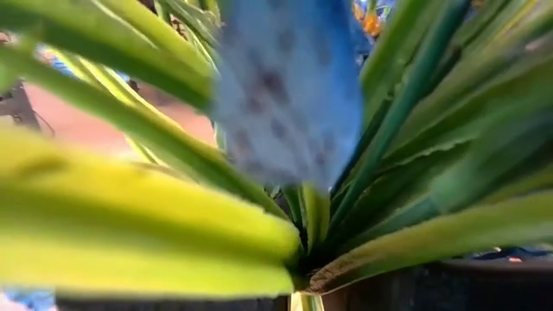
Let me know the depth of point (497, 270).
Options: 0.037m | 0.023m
0.037m
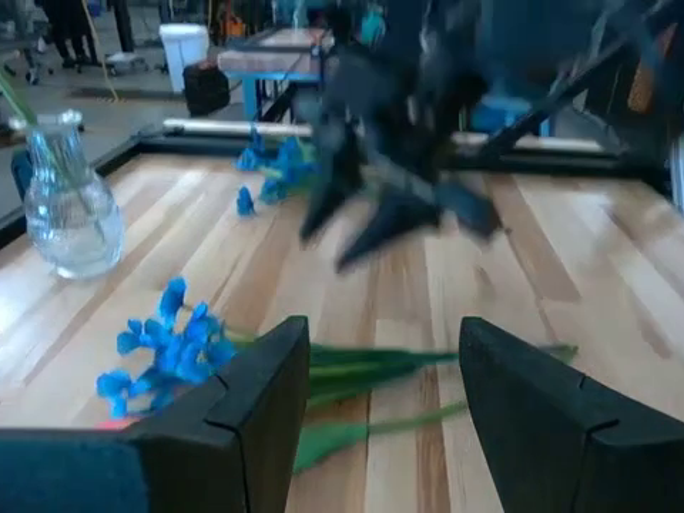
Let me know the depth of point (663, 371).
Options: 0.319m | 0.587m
0.319m
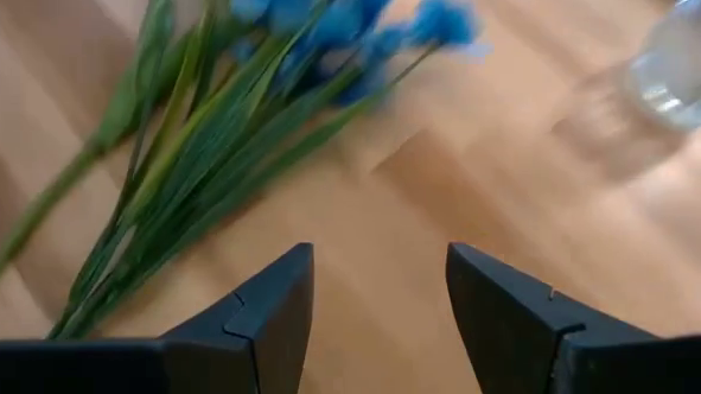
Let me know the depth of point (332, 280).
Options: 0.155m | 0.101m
0.155m
